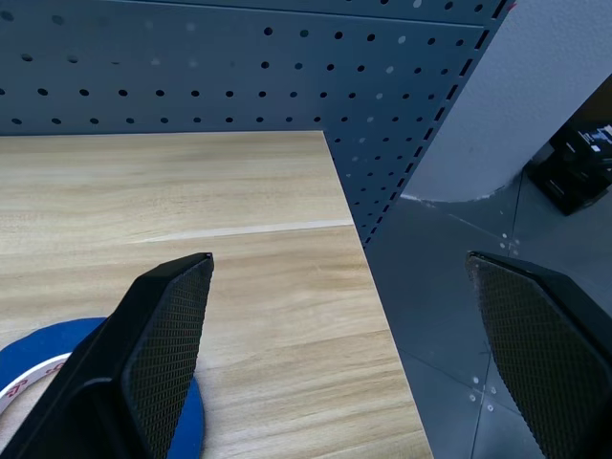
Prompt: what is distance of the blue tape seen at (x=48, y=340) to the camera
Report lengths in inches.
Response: 6.8 inches

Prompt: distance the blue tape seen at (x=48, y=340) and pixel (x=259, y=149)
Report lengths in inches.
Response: 7.7 inches

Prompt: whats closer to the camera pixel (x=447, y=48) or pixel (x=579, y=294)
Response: pixel (x=579, y=294)

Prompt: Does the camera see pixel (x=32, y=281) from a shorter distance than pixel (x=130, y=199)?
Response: yes

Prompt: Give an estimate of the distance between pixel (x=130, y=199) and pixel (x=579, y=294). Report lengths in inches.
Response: 9.7 inches

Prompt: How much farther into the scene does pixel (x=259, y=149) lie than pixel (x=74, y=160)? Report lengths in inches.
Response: 1.6 inches

